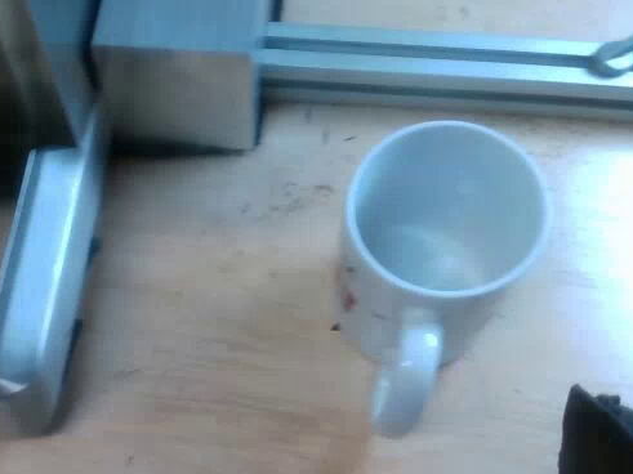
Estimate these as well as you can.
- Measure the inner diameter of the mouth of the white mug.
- roughly 7.7 cm
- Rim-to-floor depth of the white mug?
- roughly 8.9 cm
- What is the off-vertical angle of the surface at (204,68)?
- roughly 4 degrees
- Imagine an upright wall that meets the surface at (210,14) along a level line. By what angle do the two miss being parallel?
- roughly 87 degrees
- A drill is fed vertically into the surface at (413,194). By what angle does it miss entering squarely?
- roughly 88 degrees
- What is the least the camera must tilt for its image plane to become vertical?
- roughly 62 degrees
